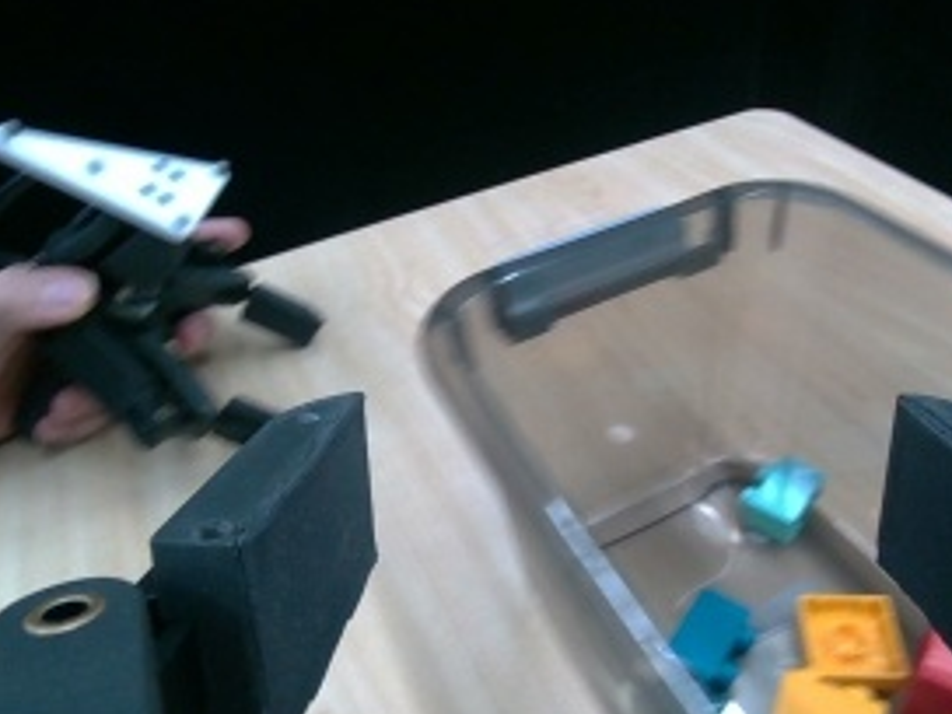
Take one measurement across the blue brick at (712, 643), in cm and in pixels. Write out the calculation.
Physical span ≈ 2.3 cm
Edge pixels: (679, 627), (739, 657)
Apparent span = sqrt((739 - 679)^2 + (657 - 627)^2) = 67 px
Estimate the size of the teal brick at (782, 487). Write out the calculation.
Physical span ≈ 3.5 cm
Edge pixels: (760, 533), (796, 461)
Apparent span = sqrt((796 - 760)^2 + (533 - 461)^2) = 80 px
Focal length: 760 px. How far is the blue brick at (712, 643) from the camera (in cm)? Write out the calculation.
Distance from the camera = focal length * physical span / apparent span = 760 * 2.3 / 67 = 26.1 cm
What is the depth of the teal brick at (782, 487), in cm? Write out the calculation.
Distance from the camera = focal length * physical span / apparent span = 760 * 3.5 / 80 = 33.2 cm
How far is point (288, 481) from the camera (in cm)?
7.6
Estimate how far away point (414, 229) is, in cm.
51.5
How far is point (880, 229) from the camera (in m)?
0.259
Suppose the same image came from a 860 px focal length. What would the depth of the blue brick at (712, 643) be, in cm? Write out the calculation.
Distance from the camera = focal length * physical span / apparent span = 860 * 2.3 / 67 = 29.5 cm
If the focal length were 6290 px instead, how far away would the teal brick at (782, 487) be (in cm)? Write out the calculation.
Distance from the camera = focal length * physical span / apparent span = 6290 * 3.5 / 80 = 275.2 cm
